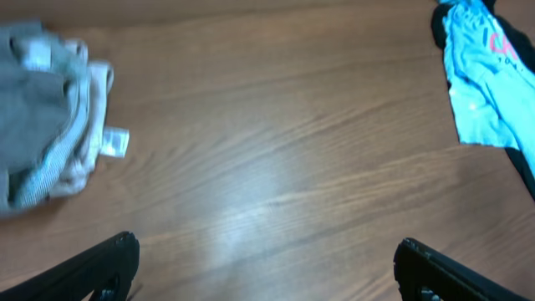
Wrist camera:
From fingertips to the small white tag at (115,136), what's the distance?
39.9 cm
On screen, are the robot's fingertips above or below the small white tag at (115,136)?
below
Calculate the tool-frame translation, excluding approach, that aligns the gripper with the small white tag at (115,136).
left 23.4 cm, down 9.0 cm
